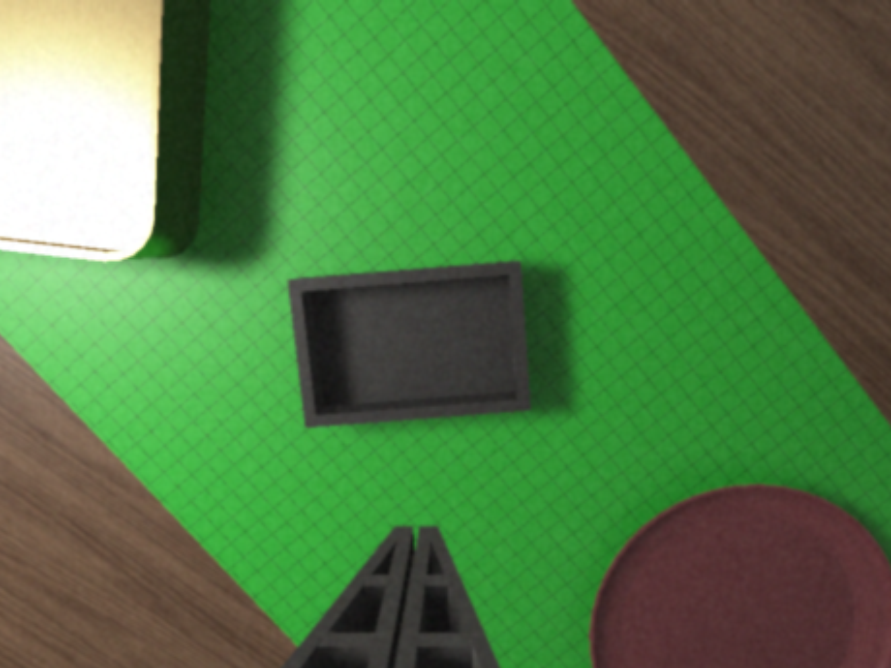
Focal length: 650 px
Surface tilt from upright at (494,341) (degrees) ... 90
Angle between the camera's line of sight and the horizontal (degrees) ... 82
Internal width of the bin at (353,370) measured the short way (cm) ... 5.3
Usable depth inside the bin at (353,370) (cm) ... 1.7
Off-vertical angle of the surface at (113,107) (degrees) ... 90
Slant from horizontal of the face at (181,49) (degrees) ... 90
